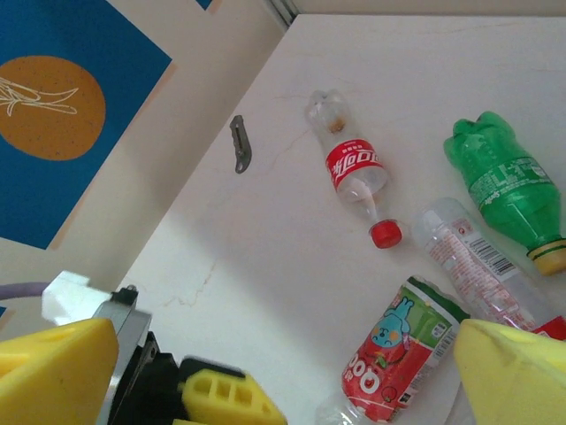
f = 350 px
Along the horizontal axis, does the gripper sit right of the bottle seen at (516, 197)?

no

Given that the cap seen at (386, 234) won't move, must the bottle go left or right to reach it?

left

